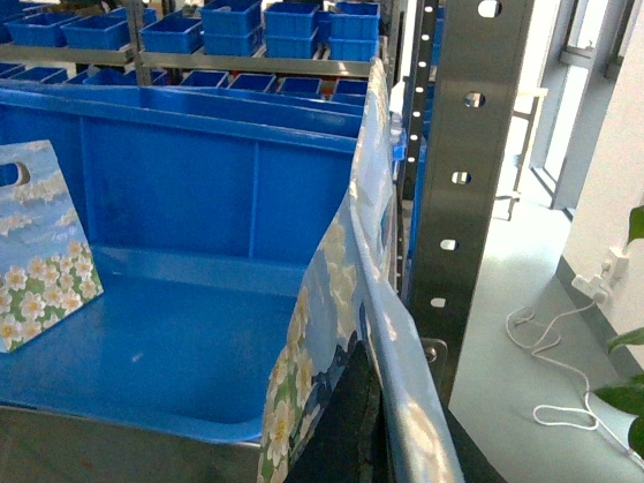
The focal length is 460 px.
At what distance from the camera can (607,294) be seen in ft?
5.116

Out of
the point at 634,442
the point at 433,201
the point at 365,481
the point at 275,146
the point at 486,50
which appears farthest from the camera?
the point at 634,442

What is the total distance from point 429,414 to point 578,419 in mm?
1546

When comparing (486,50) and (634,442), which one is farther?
(634,442)

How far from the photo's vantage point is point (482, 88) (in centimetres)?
27.2

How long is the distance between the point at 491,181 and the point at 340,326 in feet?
0.717

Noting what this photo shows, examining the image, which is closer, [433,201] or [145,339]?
[433,201]

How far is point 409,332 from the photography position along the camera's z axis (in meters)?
0.087

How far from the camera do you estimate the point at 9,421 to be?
0.283 meters

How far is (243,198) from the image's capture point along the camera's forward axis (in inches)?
19.33

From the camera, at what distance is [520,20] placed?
25.3cm

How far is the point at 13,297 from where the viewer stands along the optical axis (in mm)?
370

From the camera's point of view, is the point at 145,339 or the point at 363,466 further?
the point at 145,339

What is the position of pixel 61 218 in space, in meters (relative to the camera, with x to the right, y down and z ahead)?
(-0.236, -0.021, 0.427)

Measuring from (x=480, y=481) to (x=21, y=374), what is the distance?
1.249 ft

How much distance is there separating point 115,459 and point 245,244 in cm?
26.6

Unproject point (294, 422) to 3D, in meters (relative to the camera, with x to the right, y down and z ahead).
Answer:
(-0.008, 0.055, 0.140)

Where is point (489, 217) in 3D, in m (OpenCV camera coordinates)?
(0.113, -0.016, 0.310)

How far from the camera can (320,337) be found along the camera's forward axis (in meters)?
0.129

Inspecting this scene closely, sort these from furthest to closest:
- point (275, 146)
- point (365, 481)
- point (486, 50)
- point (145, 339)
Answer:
point (275, 146) → point (145, 339) → point (486, 50) → point (365, 481)

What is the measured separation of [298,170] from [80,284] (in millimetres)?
235

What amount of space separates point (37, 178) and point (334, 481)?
43.3 cm

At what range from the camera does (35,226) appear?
1.301 feet
